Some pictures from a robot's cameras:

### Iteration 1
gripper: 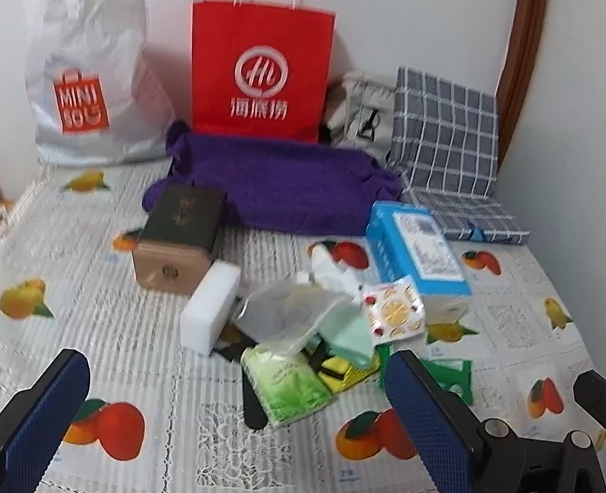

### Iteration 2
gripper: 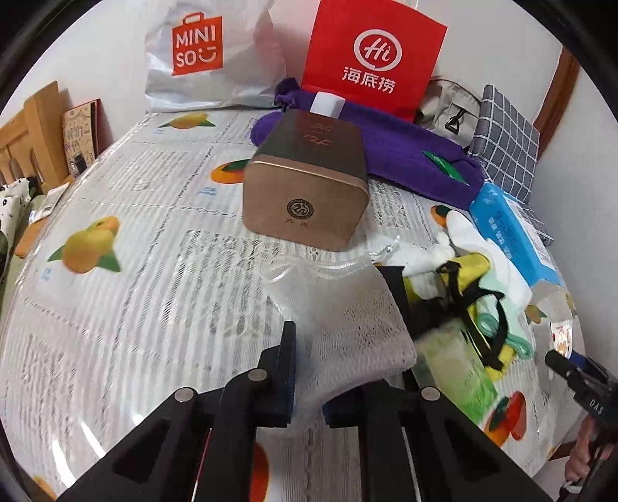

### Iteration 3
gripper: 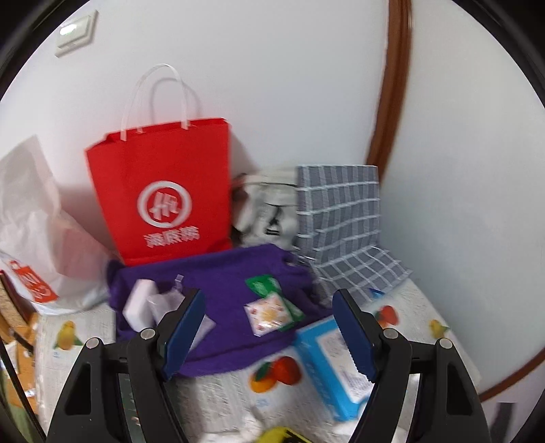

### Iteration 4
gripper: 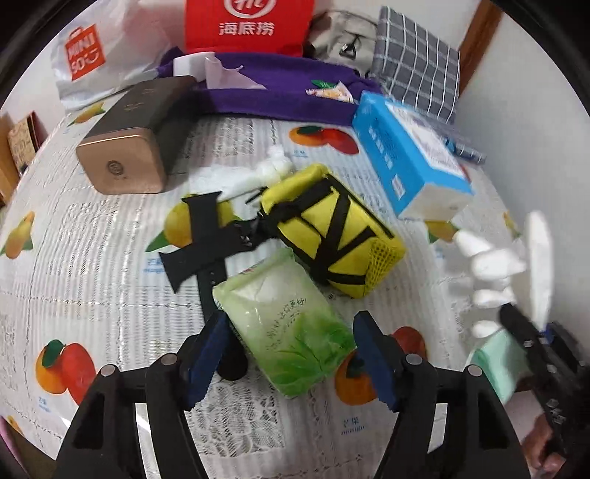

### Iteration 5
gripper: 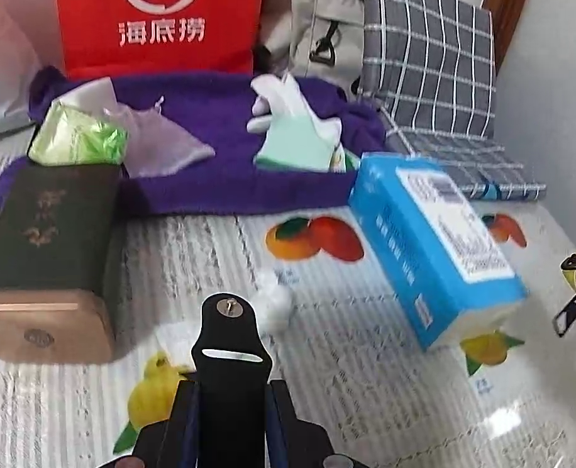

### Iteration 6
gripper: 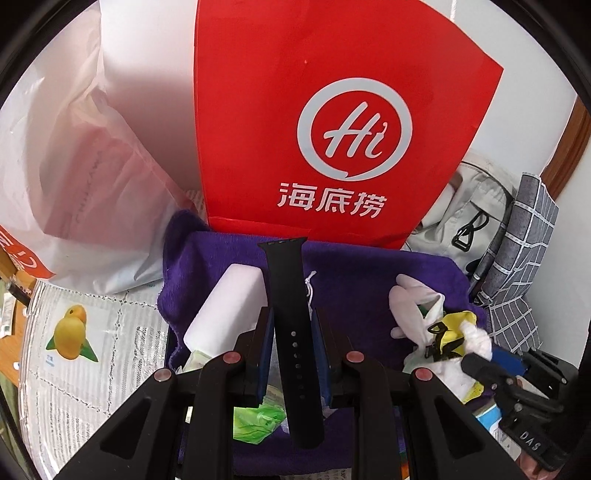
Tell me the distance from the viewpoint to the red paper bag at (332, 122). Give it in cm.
Estimated at 13 centimeters.
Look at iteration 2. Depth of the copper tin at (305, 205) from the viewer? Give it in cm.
The copper tin at (305, 205) sits about 15 centimeters away.
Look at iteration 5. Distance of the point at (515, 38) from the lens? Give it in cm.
The point at (515, 38) sits about 60 centimeters away.
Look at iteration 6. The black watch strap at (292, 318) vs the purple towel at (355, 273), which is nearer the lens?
That would be the black watch strap.
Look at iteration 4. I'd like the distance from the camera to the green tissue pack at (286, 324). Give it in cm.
11 centimeters from the camera.
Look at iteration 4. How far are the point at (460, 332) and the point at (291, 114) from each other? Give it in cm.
29 centimeters
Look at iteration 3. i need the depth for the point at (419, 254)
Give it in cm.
53 centimeters or so.
